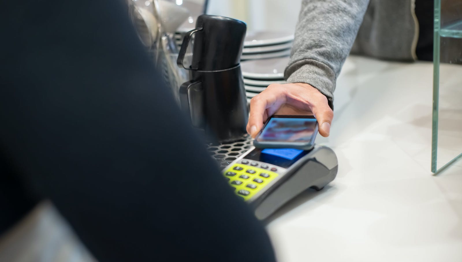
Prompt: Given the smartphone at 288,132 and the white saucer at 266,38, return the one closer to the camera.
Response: Between the smartphone at 288,132 and the white saucer at 266,38, the one closer to the camera is the smartphone.

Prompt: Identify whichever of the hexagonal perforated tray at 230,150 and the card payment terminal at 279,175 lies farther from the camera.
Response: Out of the hexagonal perforated tray at 230,150 and the card payment terminal at 279,175, the one further from the camera is the hexagonal perforated tray.

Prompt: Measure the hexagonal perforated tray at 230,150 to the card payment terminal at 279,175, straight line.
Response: From the hexagonal perforated tray at 230,150 to the card payment terminal at 279,175 it is 17.4 centimetres.

